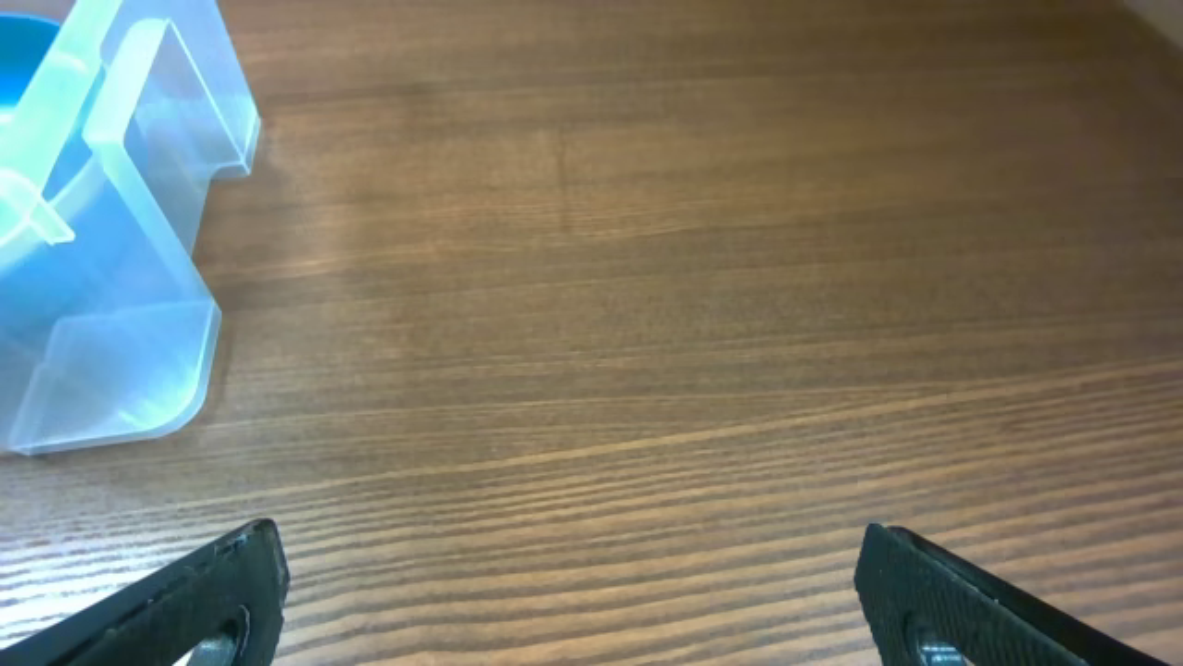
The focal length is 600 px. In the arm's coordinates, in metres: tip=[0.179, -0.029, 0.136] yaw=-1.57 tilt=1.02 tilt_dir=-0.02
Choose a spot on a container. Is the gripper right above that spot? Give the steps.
Container: at (130, 117)
Where the gripper would land: (572, 653)
Gap right in the image ≈ -0.179 m
Gap up in the image ≈ 0.173 m
Image right, in the arm's axes = (cos(yaw), sin(yaw)) = (cos(-1.57), sin(-1.57)) = (0.001, -1.000)
Image up, in the arm's axes = (-sin(yaw), cos(yaw)) = (1.000, 0.001)
Move = gap right * image right + gap up * image up = -0.179 * (0.001, -1.000) + 0.173 * (1.000, 0.001) = (0.173, 0.179) m
Target = tip + move = (0.179, -0.029) + (0.173, 0.179) = (0.352, 0.150) m
Length of the move = sqrt(0.173^2 + 0.179^2) = 0.249 m
Lined up (within 0.02 m)? 0.249 >= 0.02, so no
